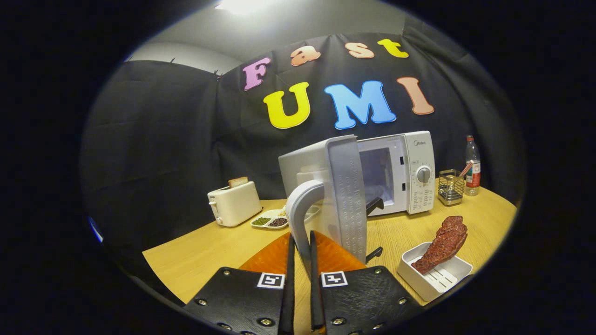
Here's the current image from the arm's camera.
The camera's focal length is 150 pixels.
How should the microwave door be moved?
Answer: Grip its handle firmly and swing it gently along its hinge.
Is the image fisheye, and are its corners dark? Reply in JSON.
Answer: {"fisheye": true, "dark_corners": true}
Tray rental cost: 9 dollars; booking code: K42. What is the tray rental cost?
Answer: 9 dollars
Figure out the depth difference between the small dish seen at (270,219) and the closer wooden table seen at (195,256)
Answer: 0.204 m
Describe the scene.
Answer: A gripper with two marked fingers reaches toward the handle of an open white microwave on a wooden table. Around it are a toaster, a divided dish, a white tray with a dark red, meat-like item, a wire basket and a bottle. Colourful letters hang on a black cloth backdrop behind.
